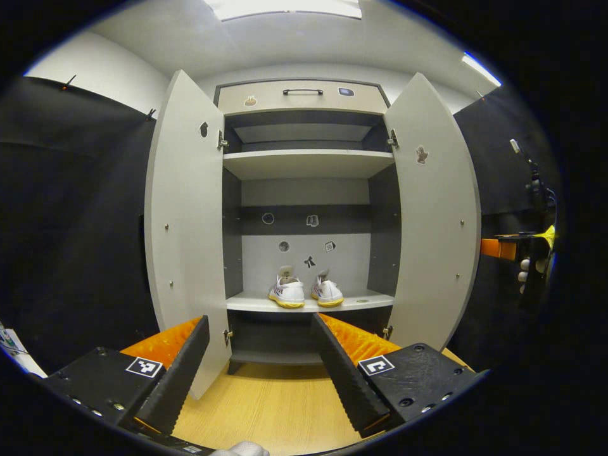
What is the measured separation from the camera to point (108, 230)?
568 mm

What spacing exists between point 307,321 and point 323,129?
0.766m

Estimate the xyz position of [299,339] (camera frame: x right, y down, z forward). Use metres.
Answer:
(0.002, 0.398, 0.553)

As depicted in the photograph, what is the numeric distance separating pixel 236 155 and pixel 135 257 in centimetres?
76.6

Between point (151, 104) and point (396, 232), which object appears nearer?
point (396, 232)

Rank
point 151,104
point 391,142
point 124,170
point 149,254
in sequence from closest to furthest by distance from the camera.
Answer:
point 149,254
point 391,142
point 124,170
point 151,104

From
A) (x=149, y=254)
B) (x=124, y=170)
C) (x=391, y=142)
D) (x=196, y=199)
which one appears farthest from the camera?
(x=124, y=170)

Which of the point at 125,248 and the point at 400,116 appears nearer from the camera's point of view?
the point at 400,116

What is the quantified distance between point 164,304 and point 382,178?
0.657 meters

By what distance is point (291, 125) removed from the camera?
0.563 metres

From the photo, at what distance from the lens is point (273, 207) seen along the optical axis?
707mm

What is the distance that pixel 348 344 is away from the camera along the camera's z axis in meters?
0.101

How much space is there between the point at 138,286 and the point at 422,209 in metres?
1.147

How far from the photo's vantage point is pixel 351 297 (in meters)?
0.558

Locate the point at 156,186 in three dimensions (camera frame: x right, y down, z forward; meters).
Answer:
(-0.188, -0.063, 0.206)

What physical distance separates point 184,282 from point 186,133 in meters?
0.289

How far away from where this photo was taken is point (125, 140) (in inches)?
24.29

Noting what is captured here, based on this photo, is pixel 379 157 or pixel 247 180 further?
pixel 247 180

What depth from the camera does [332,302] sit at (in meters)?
0.445

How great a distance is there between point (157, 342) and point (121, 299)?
93.3cm

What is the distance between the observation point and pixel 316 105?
458mm

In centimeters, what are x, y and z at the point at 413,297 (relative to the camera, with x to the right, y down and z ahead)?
(24.9, 16.8, 37.3)

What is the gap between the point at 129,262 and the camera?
2.184 feet
